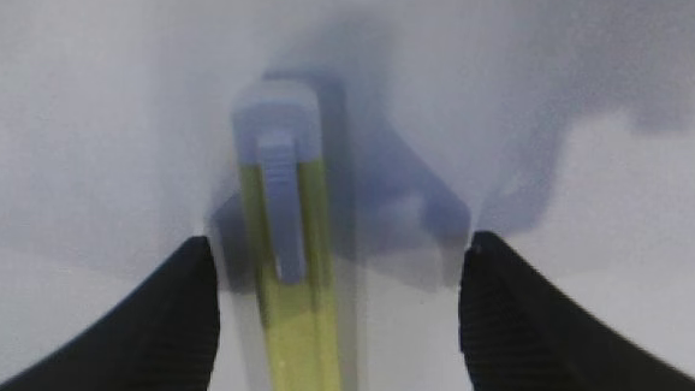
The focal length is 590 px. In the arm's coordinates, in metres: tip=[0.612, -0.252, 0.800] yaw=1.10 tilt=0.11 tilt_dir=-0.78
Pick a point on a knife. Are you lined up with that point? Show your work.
Knife: pixel (302, 343)
Where the gripper would land: (334, 251)
Error right in the image ≈ -0.007 m
Error up in the image ≈ -0.016 m
Image right, in the arm's axes = (cos(yaw), sin(yaw)) = (cos(1.10), sin(1.10)) = (0.454, 0.891)
Image up, in the arm's axes = (-sin(yaw), cos(yaw)) = (-0.891, 0.454)
Move = error right * image right + error up * image up = -0.007 * (0.454, 0.891) + (-0.016) * (-0.891, 0.454) = (0.011, -0.014) m
Target = tip + move = (0.612, -0.252) + (0.011, -0.014) = (0.623, -0.266) m
Distance to move = sqrt(0.011^2 + (-0.014)^2) = 0.018 m
Lined up (within 0.02 m)? 0.018 < 0.02, so yes
